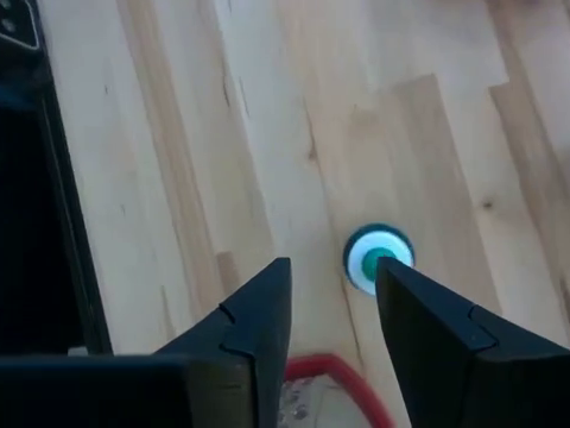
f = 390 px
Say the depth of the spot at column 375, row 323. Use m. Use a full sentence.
The spot at column 375, row 323 appears at a camera distance of 0.256 m.
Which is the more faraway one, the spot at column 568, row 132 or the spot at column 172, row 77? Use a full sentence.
Of the spot at column 568, row 132 and the spot at column 172, row 77, the more remote from the camera is the spot at column 172, row 77.
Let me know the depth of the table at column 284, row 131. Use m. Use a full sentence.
The depth of the table at column 284, row 131 is 0.272 m.
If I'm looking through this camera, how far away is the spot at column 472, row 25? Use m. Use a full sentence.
Relative to the camera, the spot at column 472, row 25 sits at a depth of 0.245 m.
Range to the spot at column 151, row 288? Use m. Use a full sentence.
The camera is separated from the spot at column 151, row 288 by 0.294 m.
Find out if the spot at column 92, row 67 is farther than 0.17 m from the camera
yes
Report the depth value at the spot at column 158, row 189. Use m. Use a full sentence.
The spot at column 158, row 189 is at a depth of 0.293 m.
